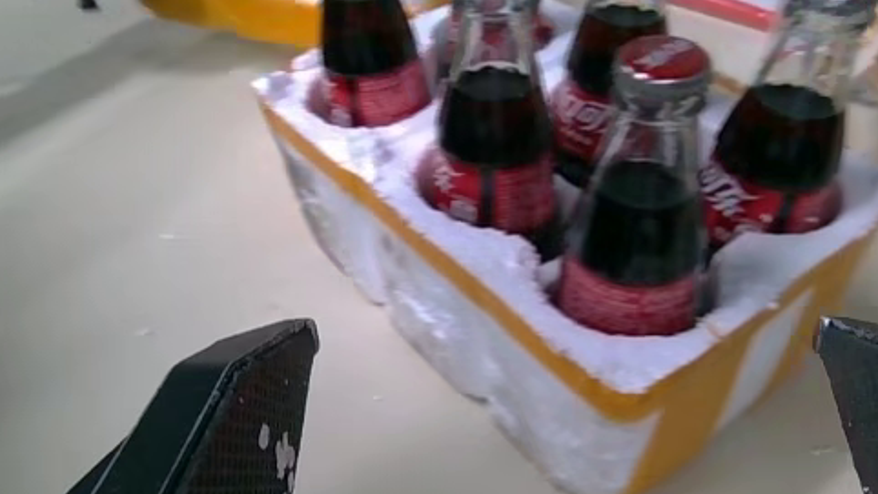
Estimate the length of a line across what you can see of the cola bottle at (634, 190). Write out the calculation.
True span: about 9.6 cm
Edges: (625, 335), (645, 36)
Apparent span = sqrt((645 - 625)^2 + (335 - 36)^2) = 300 px
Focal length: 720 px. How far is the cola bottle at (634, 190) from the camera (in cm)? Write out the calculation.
Depth = focal length * true span / apparent span = 720 * 9.6 / 300 = 23.0 cm
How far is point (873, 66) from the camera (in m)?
0.421
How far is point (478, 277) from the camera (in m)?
0.260
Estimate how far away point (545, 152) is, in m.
0.286
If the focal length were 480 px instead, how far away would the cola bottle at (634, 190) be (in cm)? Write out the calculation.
Depth = focal length * true span / apparent span = 480 * 9.6 / 300 = 15.4 cm
